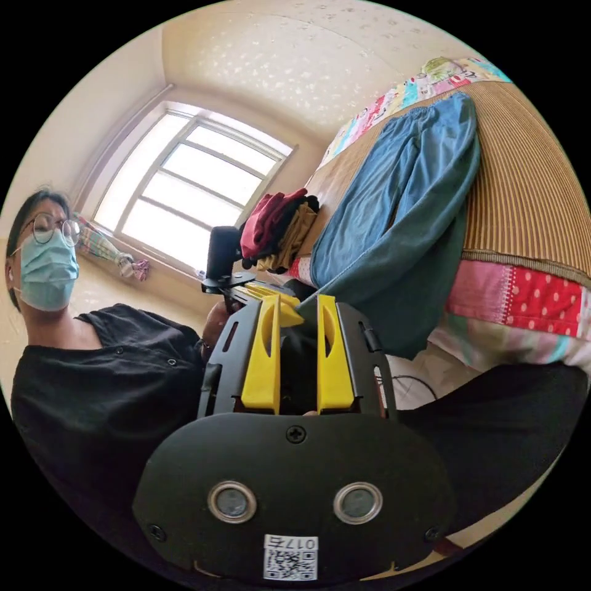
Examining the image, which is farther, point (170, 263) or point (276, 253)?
point (170, 263)

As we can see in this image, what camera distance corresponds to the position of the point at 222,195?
151.6 centimetres

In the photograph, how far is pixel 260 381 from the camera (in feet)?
0.21

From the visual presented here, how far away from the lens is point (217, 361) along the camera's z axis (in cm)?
7.3

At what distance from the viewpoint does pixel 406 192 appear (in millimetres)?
236

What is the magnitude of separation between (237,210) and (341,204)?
5.118 ft

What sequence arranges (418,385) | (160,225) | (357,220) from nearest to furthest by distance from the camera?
(357,220) → (418,385) → (160,225)

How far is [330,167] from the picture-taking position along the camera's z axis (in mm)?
829

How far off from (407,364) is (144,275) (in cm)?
204.2

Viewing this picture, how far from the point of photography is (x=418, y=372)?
1.966ft

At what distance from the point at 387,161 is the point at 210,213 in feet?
5.75

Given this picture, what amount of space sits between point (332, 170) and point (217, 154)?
5.078 feet

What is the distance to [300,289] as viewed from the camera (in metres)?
0.57

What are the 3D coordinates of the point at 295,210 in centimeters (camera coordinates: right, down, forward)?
(0.0, -35.3, 61.4)

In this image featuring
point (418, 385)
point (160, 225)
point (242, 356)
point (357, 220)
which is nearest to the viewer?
point (242, 356)

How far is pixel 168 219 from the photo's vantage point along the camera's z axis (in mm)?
1401

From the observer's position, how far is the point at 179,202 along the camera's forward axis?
140.0 centimetres

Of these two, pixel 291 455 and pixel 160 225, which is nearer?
pixel 291 455

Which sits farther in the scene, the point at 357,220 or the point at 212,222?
the point at 212,222

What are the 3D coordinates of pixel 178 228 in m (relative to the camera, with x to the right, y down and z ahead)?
(-1.219, -0.765, 1.460)

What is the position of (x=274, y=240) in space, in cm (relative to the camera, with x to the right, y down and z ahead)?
(-8.0, -23.0, 61.5)

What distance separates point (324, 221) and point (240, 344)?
577mm

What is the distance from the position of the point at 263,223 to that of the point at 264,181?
55.44 inches
